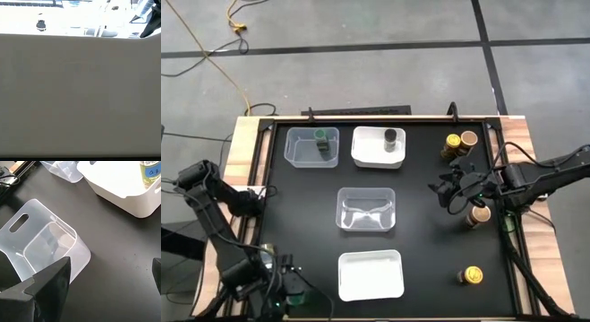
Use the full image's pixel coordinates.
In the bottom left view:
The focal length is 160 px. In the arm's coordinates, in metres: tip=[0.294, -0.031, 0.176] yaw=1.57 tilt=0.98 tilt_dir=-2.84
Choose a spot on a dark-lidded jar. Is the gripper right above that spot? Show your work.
Dark-lidded jar: at (152, 166)
Going straight down, the gripper lands at: (149, 303)
Offset right in the image: about 0.053 m
Offset up in the image: about 0.226 m
Image right, in the arm's axes = (cos(yaw), sin(yaw)) = (cos(1.57), sin(1.57)) = (0.001, 1.000)
Image up, in the arm's axes = (-sin(yaw), cos(yaw)) = (-1.000, 0.001)
Move = offset right * image right + offset up * image up = 0.053 * (0.001, 1.000) + 0.226 * (-1.000, 0.001) = (-0.226, 0.053) m
New position = tip + move = (0.294, -0.031) + (-0.226, 0.053) = (0.068, 0.022) m
Length of the move = sqrt((-0.226)^2 + 0.053^2) = 0.232 m
Lined up (within 0.02 m)? 0.232 >= 0.02, so no
